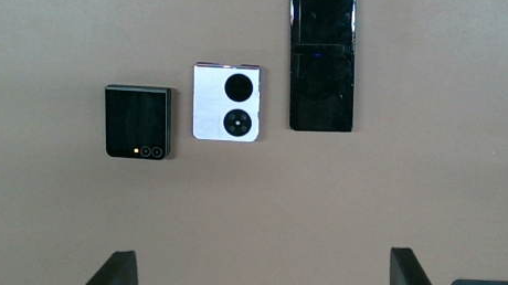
> How far does the black phone at (323,16) sit from the gripper fingertips, in m? Leave out the unit.
0.346
